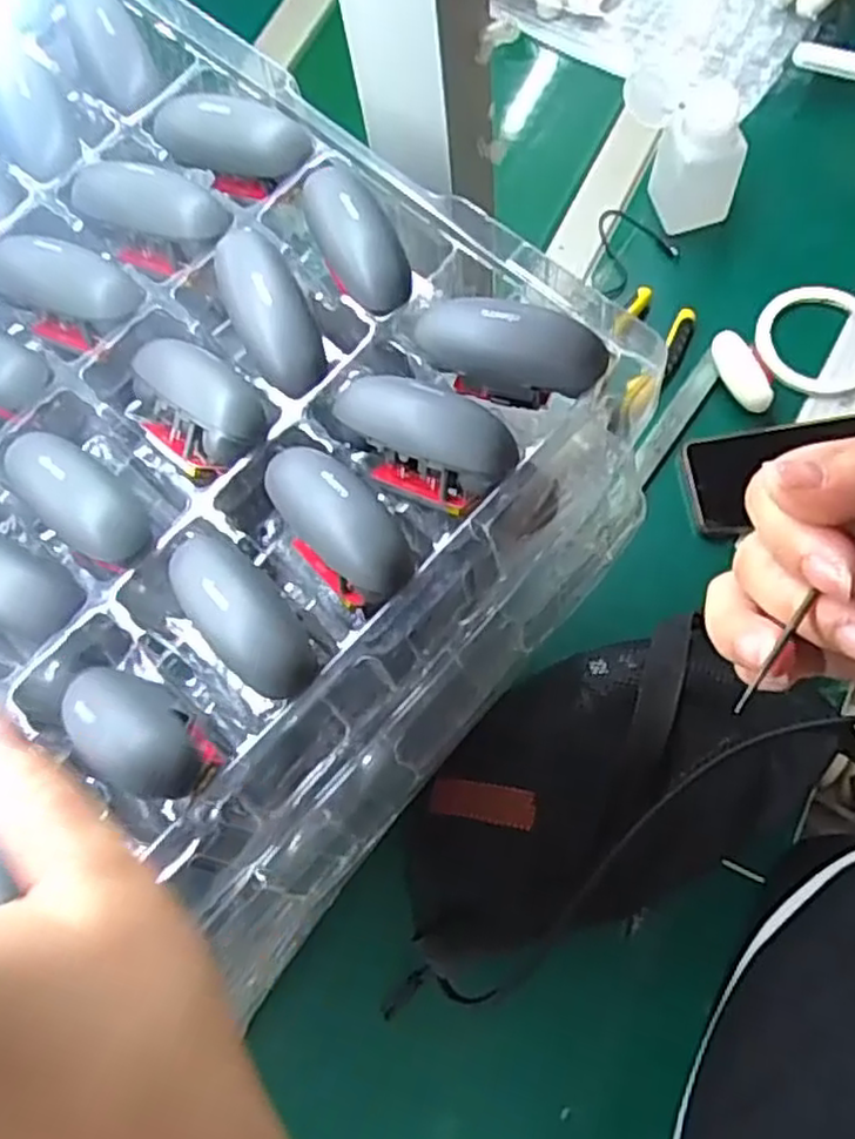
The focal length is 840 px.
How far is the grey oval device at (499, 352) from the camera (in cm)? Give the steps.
Edge pixels: (416, 321), (603, 375)
Physical size ≈ 6.5 cm
Size in pixels = √((603 − 416)² + (375 − 321)²) = 195 px
Distance = focal length × physical size / size in pixels = 840 × 6.5 / 195 = 28.0 cm
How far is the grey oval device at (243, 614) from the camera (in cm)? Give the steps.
Edge pixels: (184, 541), (300, 693)
Physical size ≈ 5.9 cm
Size in pixels = √((300 − 184)² + (693 − 541)²) = 191 px
Distance = focal length × physical size / size in pixels = 840 × 5.9 / 191 = 25.9 cm
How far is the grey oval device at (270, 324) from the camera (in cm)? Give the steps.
Edge pixels: (228, 231), (308, 392)
Physical size ≈ 6.2 cm
Size in pixels = √((308 − 228)² + (392 − 231)²) = 180 px
Distance = focal length × physical size / size in pixels = 840 × 6.2 / 180 = 28.9 cm
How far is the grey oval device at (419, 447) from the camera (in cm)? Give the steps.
Edge pixels: (334, 401), (507, 475)
Physical size ≈ 6.3 cm
Size in pixels = √((507 − 334)² + (475 − 401)²) = 188 px
Distance = focal length × physical size / size in pixels = 840 × 6.3 / 188 = 28.1 cm
